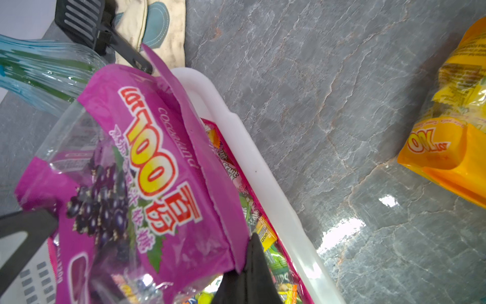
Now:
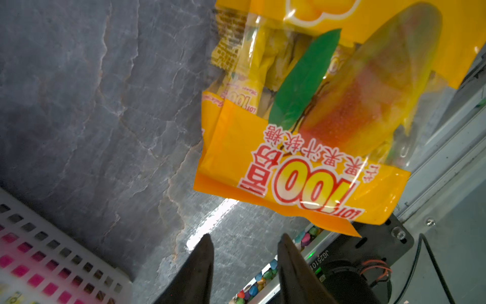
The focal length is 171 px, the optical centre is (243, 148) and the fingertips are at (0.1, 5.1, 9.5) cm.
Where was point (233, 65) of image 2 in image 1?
[463, 101]
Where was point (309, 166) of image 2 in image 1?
out of view
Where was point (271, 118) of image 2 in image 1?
out of view
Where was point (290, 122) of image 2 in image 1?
out of view
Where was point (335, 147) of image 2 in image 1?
out of view
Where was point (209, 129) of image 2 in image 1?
[456, 142]
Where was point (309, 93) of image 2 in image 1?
out of view
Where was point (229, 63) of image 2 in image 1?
[459, 100]
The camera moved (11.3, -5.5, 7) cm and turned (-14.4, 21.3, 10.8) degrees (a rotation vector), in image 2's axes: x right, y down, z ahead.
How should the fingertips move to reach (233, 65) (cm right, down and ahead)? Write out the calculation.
Match in image 1: (463, 101)
Lens distortion: small
With the camera's turn undone = (463, 101) rotated by (14.4, -21.3, -10.8) degrees = (346, 44)
Parallax in x = 346 − 233 = 113 px
Pixels from centre = 346 − 243 = 103 px
Depth = (focal length × move right − pixels from centre × move ahead) / parallax = (171 × 11.3 − 103 × 7) / 113 = (1932.3 − 721) / 113 = 1211.3 / 113 = 10.7 cm
Right of the camera ≈ -0.6 cm
Down from the camera ≈ -4.9 cm
From the fingertips = (right, down, depth) − fingertips = (-0.6, -4.9, 10.7) − (0.1, 5.1, 9.5) = (-0.7, -10.0, 1.2) cm
Between the fingers? no
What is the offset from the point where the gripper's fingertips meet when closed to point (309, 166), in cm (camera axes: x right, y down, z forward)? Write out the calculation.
Match in image 1: out of view, so can't triangulate
Depth ≈ 9.8 cm
Right of the camera = (x − centre x) × depth / focal length = (309 − 243) × 9.8 / 171 = 3.8 cm
Down from the camera = (y − centre y) × depth / focal length = (166 − 148) × 9.8 / 171 = 1.0 cm
From the fingertips = (right, down, depth) − fingertips = (3.8, 1.0, 9.8) − (0.1, 5.1, 9.5) = (3.7, -4.1, 0.3) cm
Between the fingers? no
